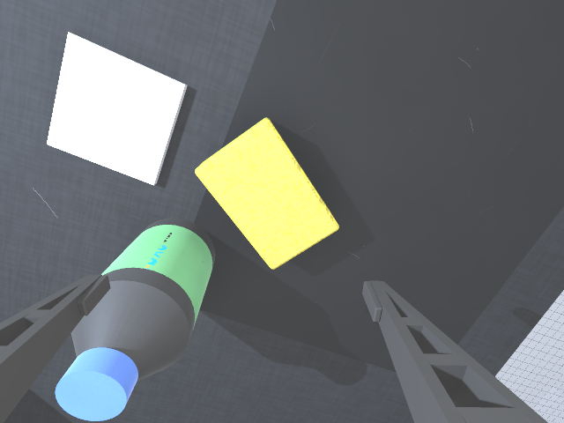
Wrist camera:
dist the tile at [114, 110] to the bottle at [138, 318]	147 millimetres
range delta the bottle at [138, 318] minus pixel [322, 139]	-82 millimetres
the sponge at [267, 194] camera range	209 millimetres
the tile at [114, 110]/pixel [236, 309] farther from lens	Pixel [236, 309]
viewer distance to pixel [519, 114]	236 millimetres
